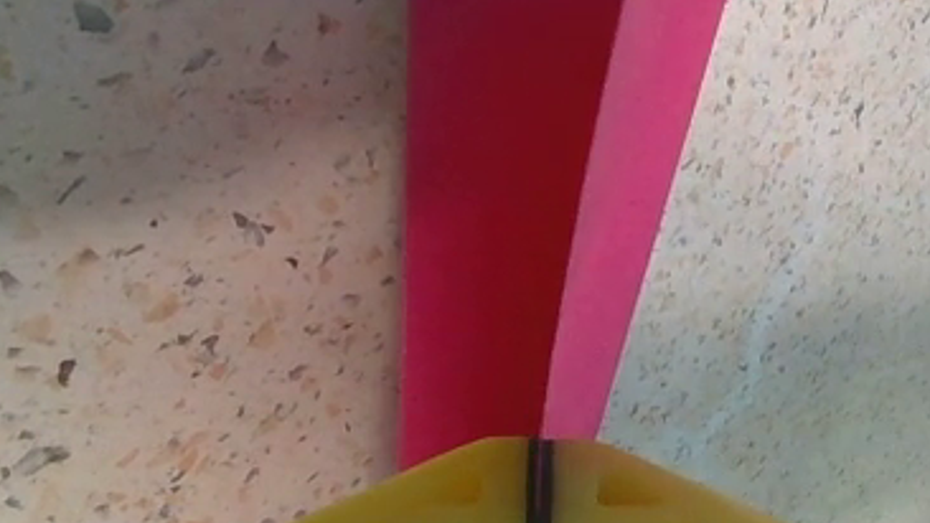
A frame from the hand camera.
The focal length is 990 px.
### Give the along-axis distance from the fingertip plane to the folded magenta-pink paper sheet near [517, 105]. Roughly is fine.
Around 6 cm.

